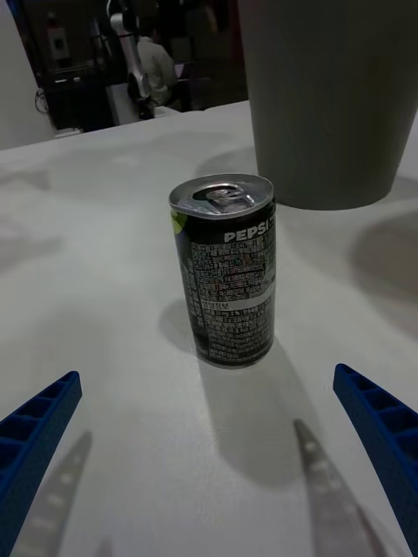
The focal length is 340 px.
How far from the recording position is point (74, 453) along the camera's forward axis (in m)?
0.171

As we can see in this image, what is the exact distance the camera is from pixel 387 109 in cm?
30.1

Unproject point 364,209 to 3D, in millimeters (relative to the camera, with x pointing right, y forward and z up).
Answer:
(168, 359, 76)

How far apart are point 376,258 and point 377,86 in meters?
0.147

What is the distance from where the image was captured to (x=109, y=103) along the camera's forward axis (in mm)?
2253

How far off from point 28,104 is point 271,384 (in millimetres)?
3170

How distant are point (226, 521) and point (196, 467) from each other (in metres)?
0.026

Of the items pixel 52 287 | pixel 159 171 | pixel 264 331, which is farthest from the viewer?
pixel 159 171

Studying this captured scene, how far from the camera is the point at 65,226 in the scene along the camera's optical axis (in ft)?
1.291

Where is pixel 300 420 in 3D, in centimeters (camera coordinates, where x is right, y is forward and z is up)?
(4.9, 17.6, -7.2)

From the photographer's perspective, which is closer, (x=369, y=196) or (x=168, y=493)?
(x=168, y=493)

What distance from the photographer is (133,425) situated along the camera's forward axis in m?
0.181

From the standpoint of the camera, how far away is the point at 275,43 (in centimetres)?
28.9

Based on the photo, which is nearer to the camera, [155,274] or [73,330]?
[73,330]

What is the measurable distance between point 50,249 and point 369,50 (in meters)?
0.338

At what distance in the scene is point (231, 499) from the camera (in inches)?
5.84

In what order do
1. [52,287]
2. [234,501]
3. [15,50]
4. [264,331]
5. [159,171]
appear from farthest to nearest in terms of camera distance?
[15,50] → [159,171] → [52,287] → [264,331] → [234,501]

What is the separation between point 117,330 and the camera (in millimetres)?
244

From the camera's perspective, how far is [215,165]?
1.713 ft

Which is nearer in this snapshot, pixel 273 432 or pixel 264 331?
pixel 273 432

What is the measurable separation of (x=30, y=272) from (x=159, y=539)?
0.257 m

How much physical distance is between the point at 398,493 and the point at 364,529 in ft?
0.209

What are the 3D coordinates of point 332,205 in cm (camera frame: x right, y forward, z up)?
(13.4, 36.0, 7.9)
